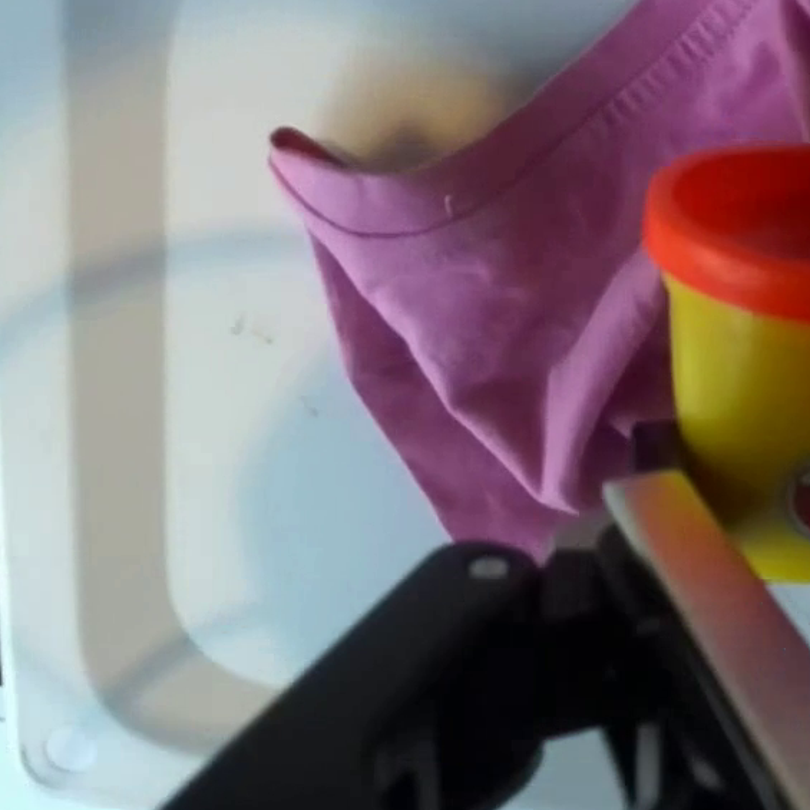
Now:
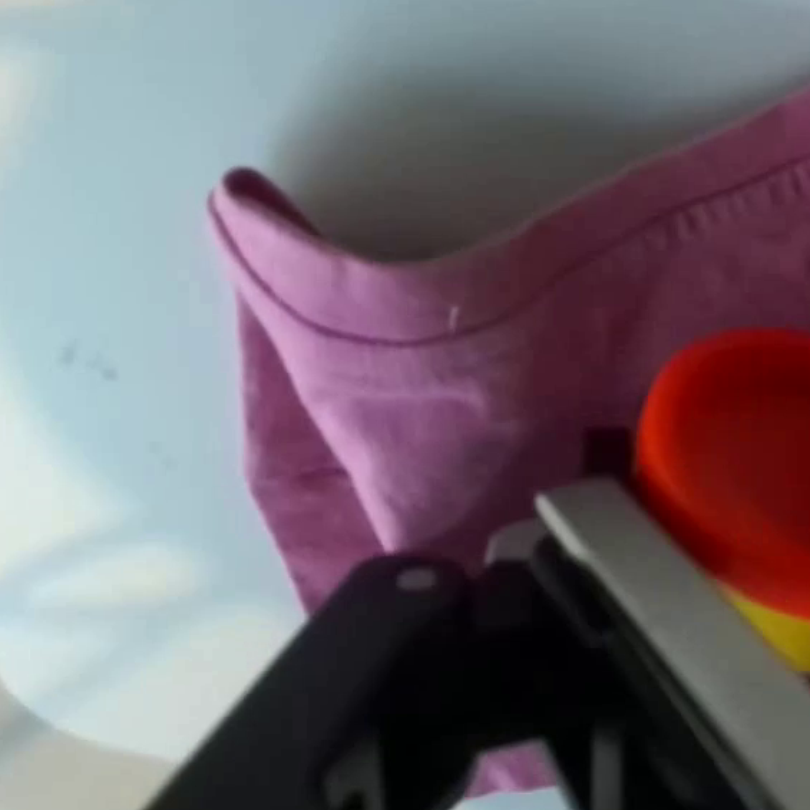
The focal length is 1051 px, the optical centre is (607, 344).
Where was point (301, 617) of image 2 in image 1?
[424, 541]
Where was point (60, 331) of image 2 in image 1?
[230, 306]
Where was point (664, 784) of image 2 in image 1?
on the gripper
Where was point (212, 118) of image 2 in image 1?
[339, 123]
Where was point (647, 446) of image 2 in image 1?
moved
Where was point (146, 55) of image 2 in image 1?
[291, 81]
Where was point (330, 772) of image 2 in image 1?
on the gripper
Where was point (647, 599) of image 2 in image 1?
on the gripper
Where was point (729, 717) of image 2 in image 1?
on the gripper
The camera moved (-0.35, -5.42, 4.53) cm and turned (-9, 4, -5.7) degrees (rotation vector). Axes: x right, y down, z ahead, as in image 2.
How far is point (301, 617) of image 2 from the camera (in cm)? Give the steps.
In image 1: (424, 541)
Lens distortion: small
Without the rotation = (424, 541) rotated by (9, -4, 5.7) degrees = (340, 353)
Disparity in y = 353 - 617 = -264 px
Pixels from centre = 353 - 344 = 9 px
Depth = (focal length · move down - pixels from centre · move ahead) / disparity = (1051 · (-5.42) - 9 · 4.53) / (-264) = (-5696.42 - 40.77) / (-264) = -5737.19 / (-264) = 21.7 cm
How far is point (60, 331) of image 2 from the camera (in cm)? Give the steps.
In image 1: (230, 306)
Lens distortion: small
Without the rotation = (230, 306) rotated by (9, -4, 5.7) degrees = (150, 92)
Disparity in y = 92 - 331 = -239 px
Pixels from centre = 92 - 344 = -252 px
Depth = (focal length · move down - pixels from centre · move ahead) / disparity = (1051 · (-5.42) - (-252) · 4.53) / (-239) = (-5696.42 - (-1141.56)) / (-239) = -4554.86 / (-239) = 19.1 cm
